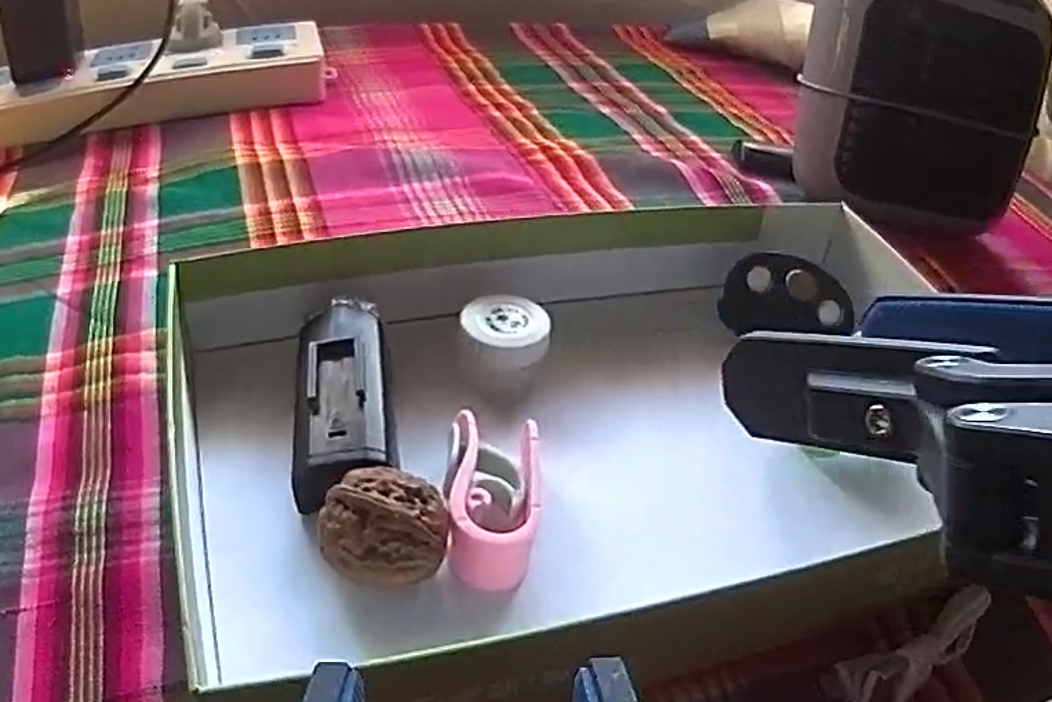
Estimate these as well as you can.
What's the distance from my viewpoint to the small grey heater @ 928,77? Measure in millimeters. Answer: 293 mm
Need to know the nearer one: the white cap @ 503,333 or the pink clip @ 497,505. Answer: The pink clip
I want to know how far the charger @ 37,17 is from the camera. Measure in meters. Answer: 0.351 m
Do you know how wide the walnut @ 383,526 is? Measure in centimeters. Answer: 3.0 cm
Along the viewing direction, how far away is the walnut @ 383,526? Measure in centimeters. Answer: 18.5 cm
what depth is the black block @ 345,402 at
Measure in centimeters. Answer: 21.4 cm
